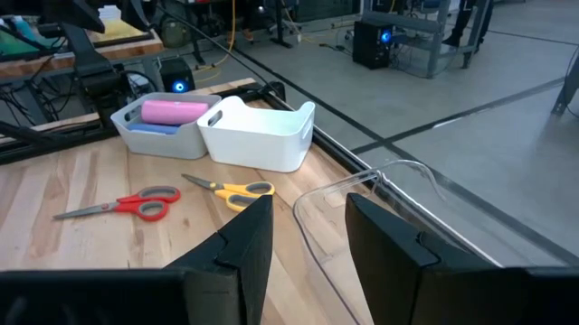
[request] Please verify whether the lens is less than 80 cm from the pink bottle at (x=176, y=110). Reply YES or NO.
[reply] YES
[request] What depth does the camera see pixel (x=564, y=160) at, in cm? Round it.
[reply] 183 cm
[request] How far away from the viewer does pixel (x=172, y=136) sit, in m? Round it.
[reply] 0.55 m
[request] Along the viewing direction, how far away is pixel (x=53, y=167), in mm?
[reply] 591 mm
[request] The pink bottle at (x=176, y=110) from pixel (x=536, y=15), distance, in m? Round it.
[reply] 5.81 m
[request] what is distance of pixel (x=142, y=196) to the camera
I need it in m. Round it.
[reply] 0.49 m
